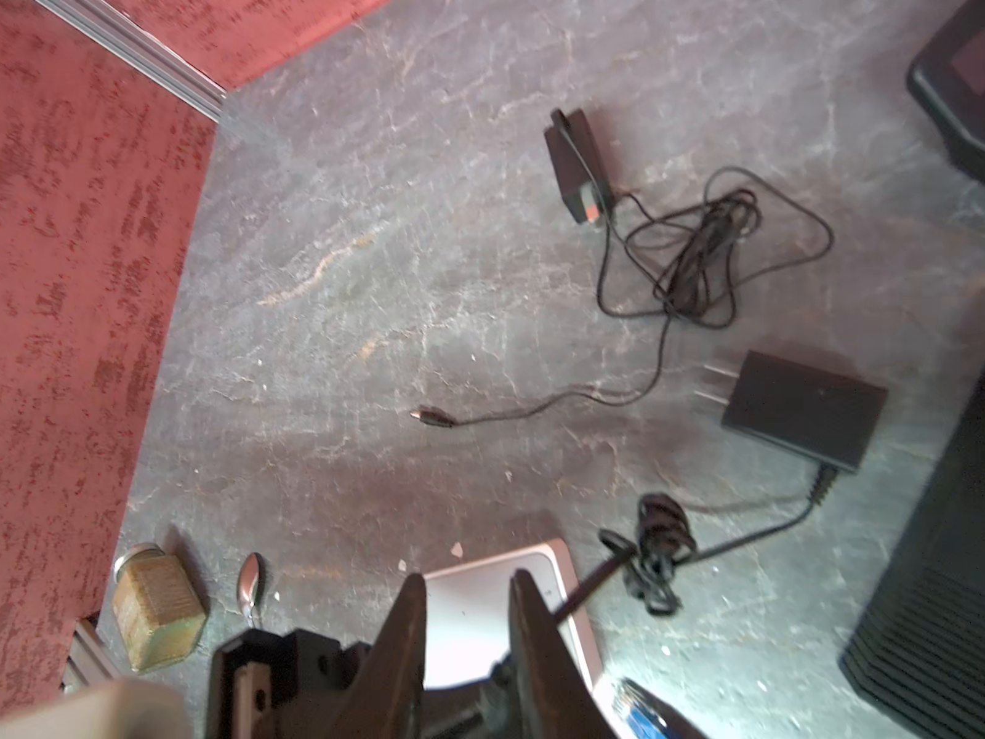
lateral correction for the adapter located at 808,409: right
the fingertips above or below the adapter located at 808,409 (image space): below
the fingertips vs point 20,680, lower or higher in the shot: higher
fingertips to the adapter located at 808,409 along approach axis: 3.2 inches
